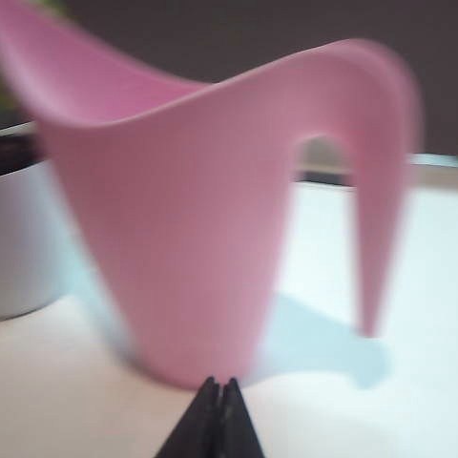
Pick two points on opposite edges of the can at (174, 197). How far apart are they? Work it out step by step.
Real size ≈ 19.5 cm
Edges: (154, 372), (188, 81)
Size in the image = √((188 − 154)² + (372 − 81)²) = 293 px
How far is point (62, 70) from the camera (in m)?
0.24
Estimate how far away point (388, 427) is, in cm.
26.0
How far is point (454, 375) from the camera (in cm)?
29.6
